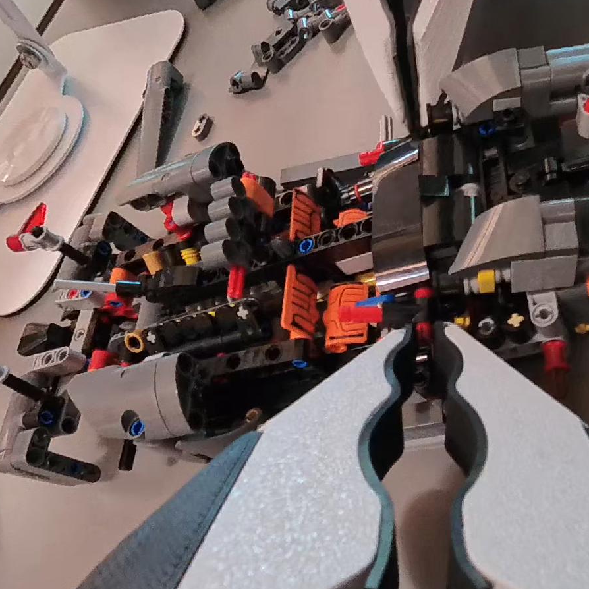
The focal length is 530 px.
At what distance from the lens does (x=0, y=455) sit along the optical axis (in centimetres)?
22.3

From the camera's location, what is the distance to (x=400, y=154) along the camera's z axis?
0.169 meters

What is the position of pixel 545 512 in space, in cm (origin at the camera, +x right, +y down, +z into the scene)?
(3.6, 3.1, 6.7)

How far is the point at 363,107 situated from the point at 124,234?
124 millimetres

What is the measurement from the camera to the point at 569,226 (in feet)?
0.385

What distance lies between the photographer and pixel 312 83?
29.4cm

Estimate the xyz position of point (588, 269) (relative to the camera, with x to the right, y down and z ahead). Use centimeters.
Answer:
(7.5, -0.7, 12.4)

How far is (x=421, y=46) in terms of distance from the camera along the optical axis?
0.562ft

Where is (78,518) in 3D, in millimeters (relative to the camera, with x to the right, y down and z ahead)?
(-86, 95, 237)

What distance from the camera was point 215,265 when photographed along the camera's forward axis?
7.23 inches

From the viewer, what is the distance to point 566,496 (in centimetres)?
6.9

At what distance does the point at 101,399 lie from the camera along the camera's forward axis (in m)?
0.187

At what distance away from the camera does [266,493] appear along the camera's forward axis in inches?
3.19
